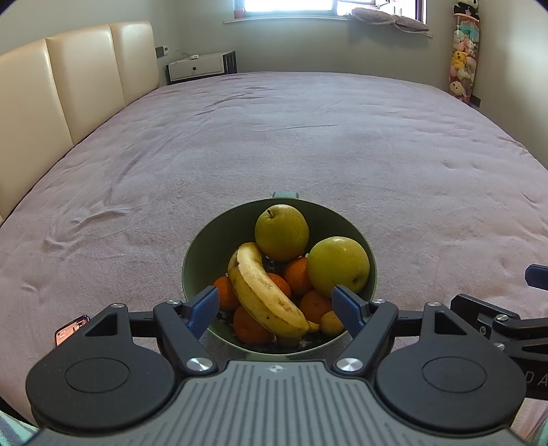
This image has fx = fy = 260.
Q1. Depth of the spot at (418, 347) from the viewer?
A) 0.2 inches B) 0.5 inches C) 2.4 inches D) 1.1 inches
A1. C

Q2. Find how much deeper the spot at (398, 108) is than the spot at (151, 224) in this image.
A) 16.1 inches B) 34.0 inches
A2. A

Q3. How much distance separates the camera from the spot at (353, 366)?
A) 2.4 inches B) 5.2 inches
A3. A

